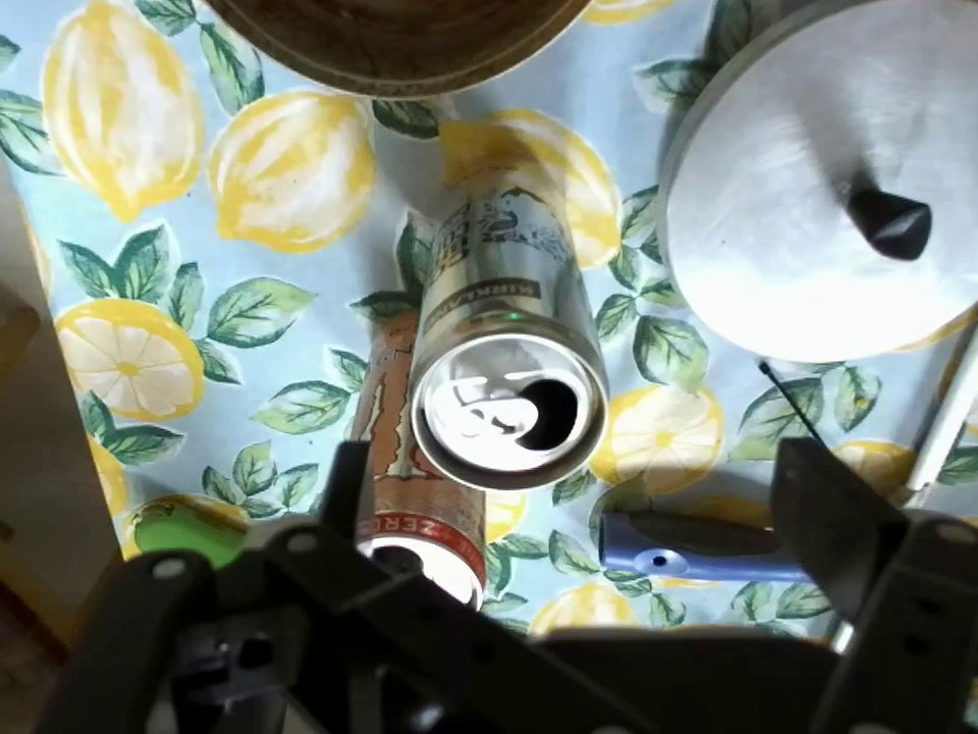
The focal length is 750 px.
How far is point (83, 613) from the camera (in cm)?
115.2
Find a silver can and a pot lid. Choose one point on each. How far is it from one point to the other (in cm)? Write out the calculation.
Silver can: pixel (506, 380), depth ~ 19.9 cm
Pot lid: pixel (864, 164), depth ~ 29.1 cm
Offset in the image plane ~ 17.0 cm
Depth offset = 29.1 - 19.9 = 9.2 cm
Total distance = sqrt(offset in the image plane**2 + depth offset**2) = sqrt(17.0**2 + 9.2**2) = 19.3 cm
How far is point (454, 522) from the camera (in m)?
0.244
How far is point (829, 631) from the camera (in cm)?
47.7
